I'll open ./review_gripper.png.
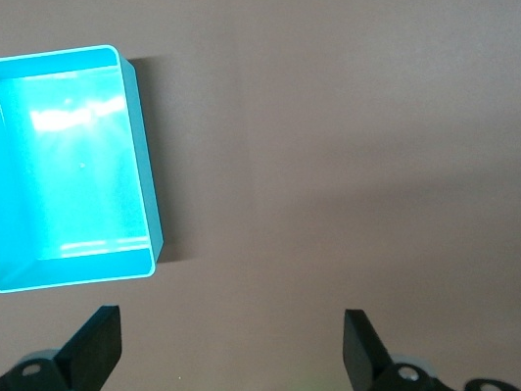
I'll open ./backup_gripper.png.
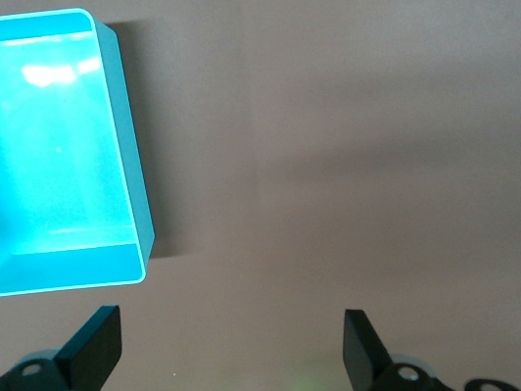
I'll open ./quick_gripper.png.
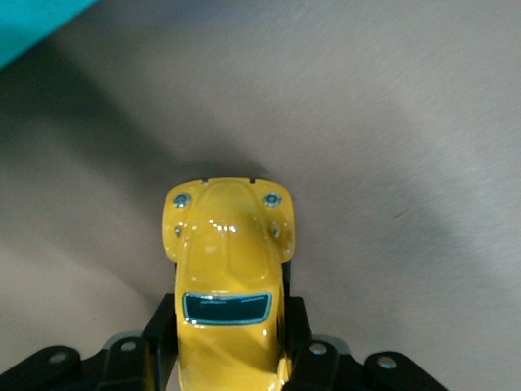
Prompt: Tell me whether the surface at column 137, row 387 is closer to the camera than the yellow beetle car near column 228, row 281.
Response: Yes

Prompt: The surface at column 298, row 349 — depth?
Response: ~120mm

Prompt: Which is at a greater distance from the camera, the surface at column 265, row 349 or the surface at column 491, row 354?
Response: The surface at column 491, row 354

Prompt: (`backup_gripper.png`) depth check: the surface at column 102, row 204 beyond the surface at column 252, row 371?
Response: No

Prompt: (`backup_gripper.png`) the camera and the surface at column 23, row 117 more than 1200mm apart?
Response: No

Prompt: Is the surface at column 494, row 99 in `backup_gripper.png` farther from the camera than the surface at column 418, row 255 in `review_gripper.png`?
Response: No

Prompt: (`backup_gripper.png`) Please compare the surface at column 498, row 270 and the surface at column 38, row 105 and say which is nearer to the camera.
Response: The surface at column 38, row 105

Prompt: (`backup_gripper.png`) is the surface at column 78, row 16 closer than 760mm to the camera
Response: Yes

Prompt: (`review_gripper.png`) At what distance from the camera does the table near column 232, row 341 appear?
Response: ~682mm

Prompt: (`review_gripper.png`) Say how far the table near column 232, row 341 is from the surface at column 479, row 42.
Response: ~645mm

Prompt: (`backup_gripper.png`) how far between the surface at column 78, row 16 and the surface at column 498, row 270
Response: ~693mm

